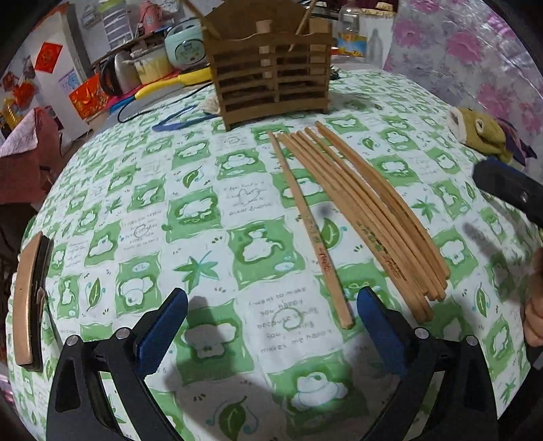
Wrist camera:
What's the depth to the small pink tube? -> Can't see any small pink tube
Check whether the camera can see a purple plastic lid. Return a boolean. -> False
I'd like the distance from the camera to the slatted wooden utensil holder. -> 18.3 cm
